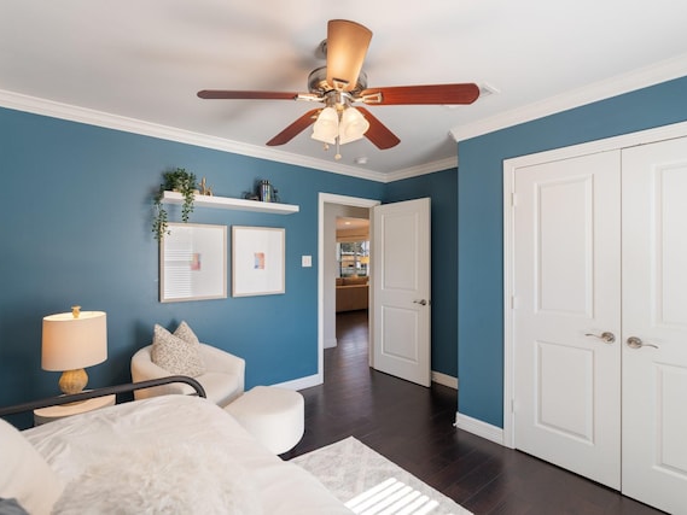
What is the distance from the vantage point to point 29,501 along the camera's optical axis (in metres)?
0.85

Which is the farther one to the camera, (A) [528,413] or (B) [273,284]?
(B) [273,284]

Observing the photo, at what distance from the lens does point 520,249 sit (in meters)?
2.60

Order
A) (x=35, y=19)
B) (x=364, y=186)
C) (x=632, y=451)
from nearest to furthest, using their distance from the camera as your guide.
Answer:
(x=35, y=19)
(x=632, y=451)
(x=364, y=186)

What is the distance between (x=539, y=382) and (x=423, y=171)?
256 cm

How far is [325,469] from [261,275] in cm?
185

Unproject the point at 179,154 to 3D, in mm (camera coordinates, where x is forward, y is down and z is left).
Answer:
(2958, -912, 1464)

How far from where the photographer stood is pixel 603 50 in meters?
1.85

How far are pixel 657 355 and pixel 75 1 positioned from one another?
351cm

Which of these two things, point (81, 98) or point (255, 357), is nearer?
point (81, 98)

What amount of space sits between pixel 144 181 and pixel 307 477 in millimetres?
2631

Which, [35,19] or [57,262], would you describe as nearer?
[35,19]

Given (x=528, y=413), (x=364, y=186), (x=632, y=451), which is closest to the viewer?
(x=632, y=451)

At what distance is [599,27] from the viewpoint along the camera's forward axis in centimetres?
166

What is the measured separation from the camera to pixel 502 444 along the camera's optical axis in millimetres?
2669

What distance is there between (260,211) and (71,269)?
5.32 ft

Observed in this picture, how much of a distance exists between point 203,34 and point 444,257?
3133mm

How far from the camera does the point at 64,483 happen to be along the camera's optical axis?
3.57ft

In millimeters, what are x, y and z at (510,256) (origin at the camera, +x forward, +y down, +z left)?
(2652, -10, -1279)

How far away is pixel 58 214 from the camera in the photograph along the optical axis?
243 cm

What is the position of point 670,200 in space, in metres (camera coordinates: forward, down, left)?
(2.02, -0.33, -1.89)

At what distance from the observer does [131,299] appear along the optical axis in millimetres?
2718

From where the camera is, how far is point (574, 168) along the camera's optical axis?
2355 mm
